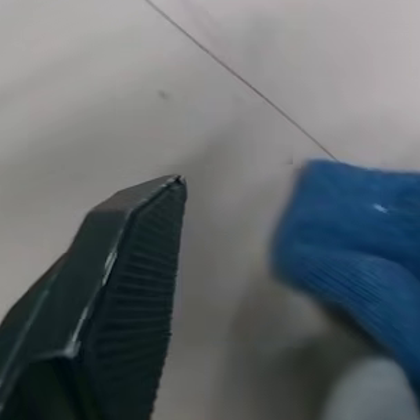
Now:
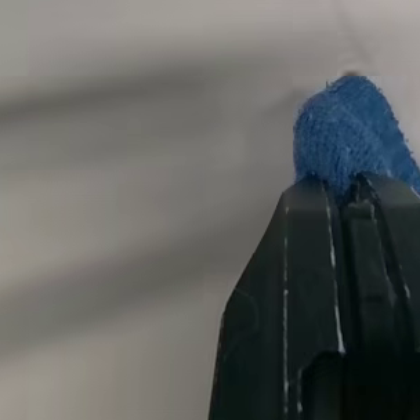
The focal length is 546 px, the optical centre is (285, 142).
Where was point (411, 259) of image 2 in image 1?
on the gripper
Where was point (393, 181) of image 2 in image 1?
on the gripper
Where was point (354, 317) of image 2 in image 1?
on the gripper
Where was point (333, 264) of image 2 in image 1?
on the gripper
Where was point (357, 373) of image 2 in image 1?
on the gripper
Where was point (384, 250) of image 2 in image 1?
on the gripper
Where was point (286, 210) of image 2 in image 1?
on the gripper
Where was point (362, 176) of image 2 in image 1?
on the gripper
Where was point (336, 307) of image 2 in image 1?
on the gripper
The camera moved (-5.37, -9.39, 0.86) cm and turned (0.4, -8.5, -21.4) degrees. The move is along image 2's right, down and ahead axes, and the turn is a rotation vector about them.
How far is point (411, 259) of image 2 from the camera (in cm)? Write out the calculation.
In image 1: it moves with the camera, so can't triangulate
Depth ~ 6.6 cm
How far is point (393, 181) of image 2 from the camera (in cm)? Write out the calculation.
In image 1: it moves with the camera, so can't triangulate
Depth ~ 8.7 cm
